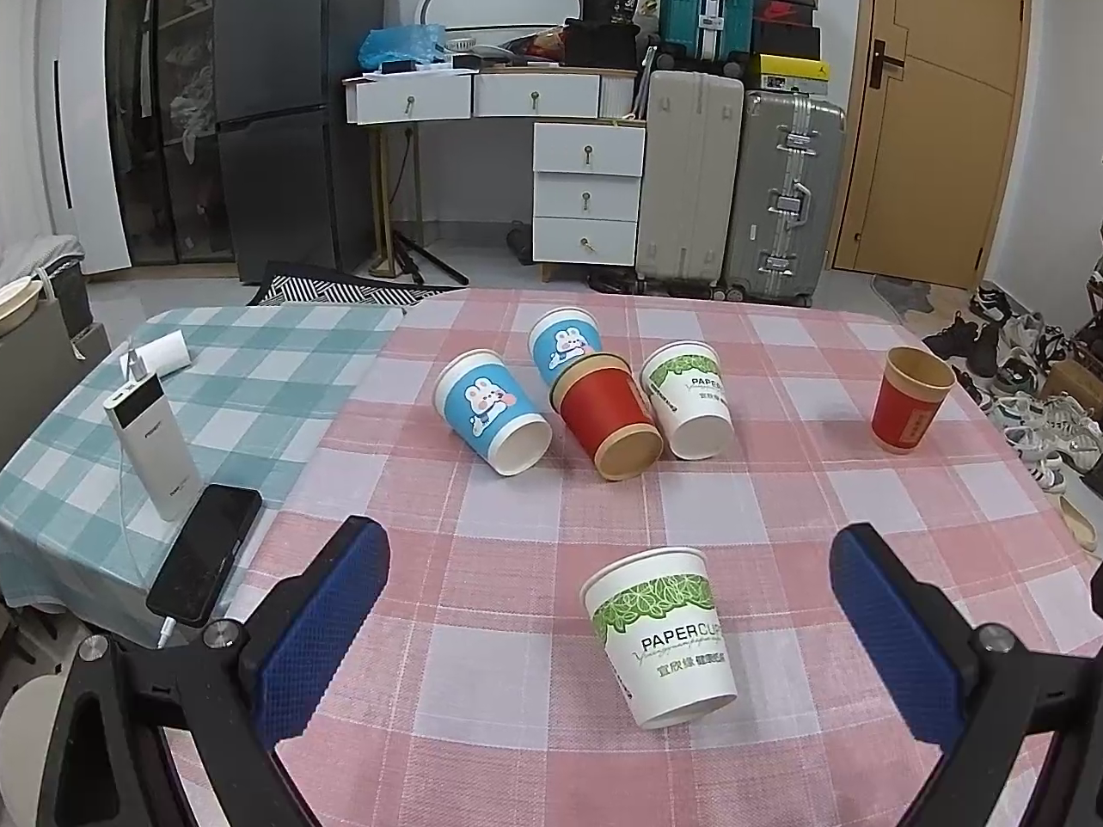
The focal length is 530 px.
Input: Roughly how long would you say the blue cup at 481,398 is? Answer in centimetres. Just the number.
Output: 10.7
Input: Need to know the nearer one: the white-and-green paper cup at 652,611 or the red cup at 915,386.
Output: white-and-green paper cup
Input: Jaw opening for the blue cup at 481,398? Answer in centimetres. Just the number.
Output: 6.3
